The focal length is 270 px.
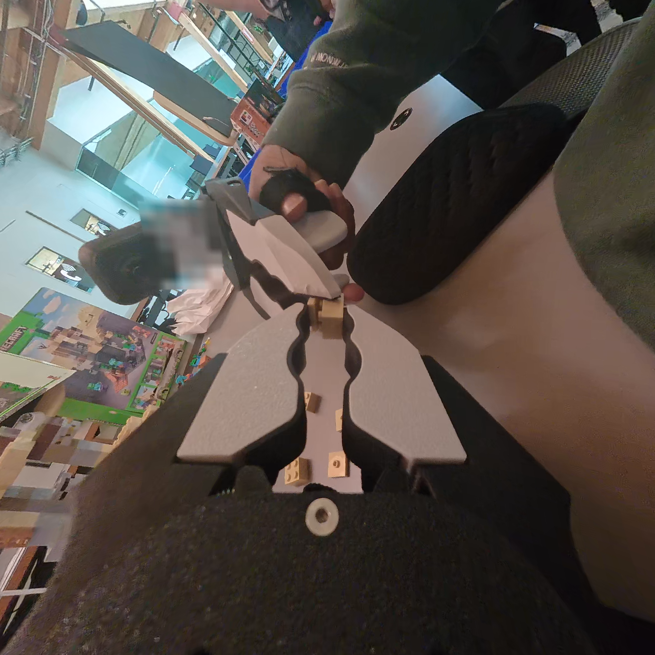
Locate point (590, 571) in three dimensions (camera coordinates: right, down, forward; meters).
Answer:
(0.096, 0.089, 0.100)

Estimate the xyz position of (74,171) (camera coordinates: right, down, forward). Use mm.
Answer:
(-4570, -2822, 4958)

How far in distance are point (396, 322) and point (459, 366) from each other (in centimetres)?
6.4

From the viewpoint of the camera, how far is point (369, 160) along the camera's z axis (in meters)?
0.396

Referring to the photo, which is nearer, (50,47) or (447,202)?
(447,202)

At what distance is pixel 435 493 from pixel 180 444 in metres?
0.058

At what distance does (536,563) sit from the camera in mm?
47

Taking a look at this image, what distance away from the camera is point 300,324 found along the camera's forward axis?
0.369 ft

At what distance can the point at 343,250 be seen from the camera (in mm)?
214

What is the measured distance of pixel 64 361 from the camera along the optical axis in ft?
1.573

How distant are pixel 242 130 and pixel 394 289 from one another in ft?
2.945

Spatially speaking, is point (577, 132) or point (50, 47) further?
point (50, 47)

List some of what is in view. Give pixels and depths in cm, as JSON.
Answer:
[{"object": "small tan brick", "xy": [332, 316], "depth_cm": 12.5}, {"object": "grey table", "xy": [496, 372], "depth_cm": 15.2}, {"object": "lego box", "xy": [99, 354], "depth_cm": 52.1}, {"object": "black chair armrest", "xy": [443, 198], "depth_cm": 21.7}]

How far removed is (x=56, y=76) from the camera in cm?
398.2

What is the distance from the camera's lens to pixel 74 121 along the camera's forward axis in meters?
4.659

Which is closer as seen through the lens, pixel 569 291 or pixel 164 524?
pixel 164 524

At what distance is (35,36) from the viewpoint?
138.97 inches
